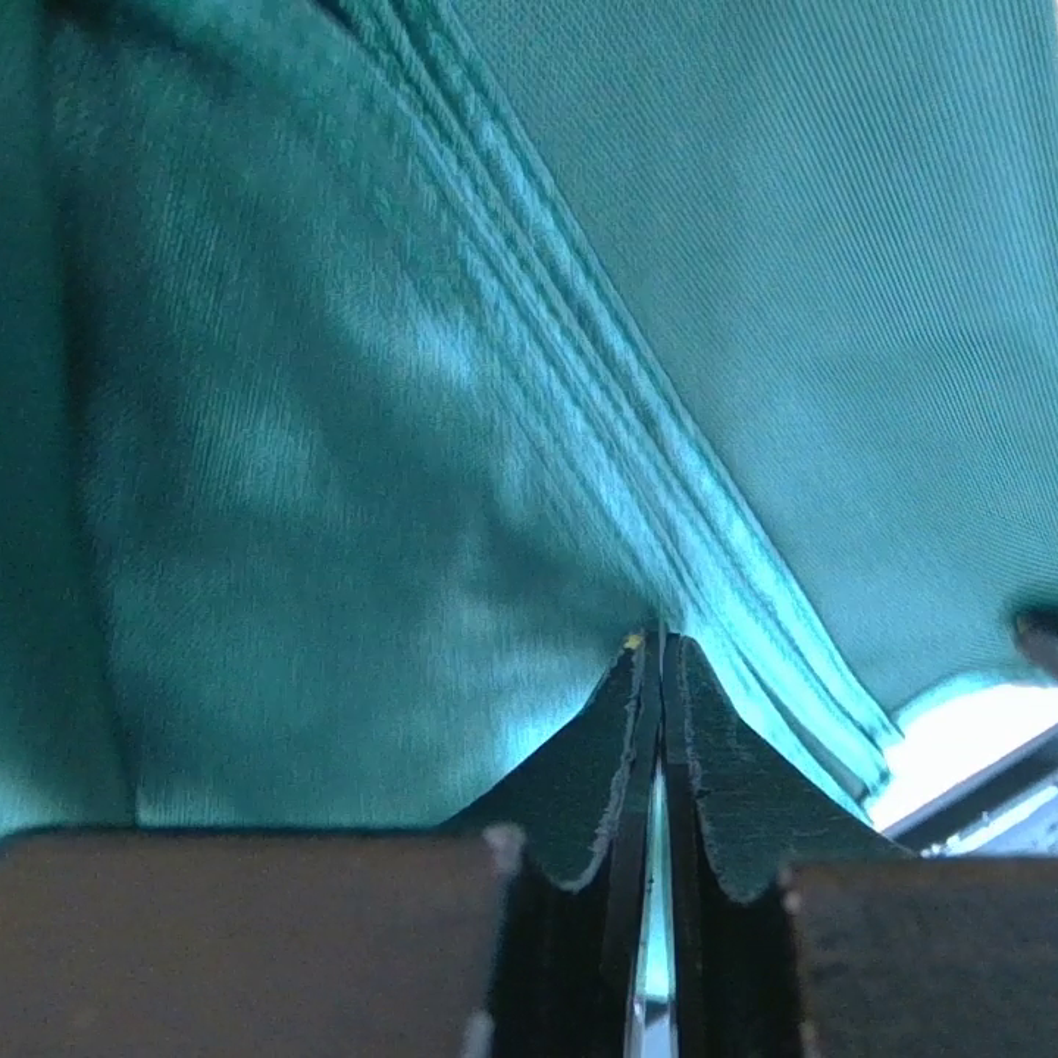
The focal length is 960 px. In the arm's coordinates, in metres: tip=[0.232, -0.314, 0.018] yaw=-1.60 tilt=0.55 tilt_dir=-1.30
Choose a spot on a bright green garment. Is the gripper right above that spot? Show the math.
Bright green garment: at (329, 354)
Where the gripper would land: (633, 622)
Error right in the picture: about -0.036 m
Error up in the picture: about 0.058 m
Picture right, in the arm's axes = (cos(yaw), sin(yaw)) = (cos(-1.60), sin(-1.60)) = (-0.029, -1.000)
Picture up, in the arm's axes = (-sin(yaw), cos(yaw)) = (1.000, -0.029)
Move = error right * picture right + error up * picture up = -0.036 * (-0.029, -1.000) + 0.058 * (1.000, -0.029) = (0.059, 0.034) m
Goal = tip + move = (0.232, -0.314) + (0.059, 0.034) = (0.291, -0.280) m
Distance to move = sqrt(0.059^2 + 0.034^2) = 0.068 m
Lined up (within 0.02 m)? 0.068 >= 0.02, so no
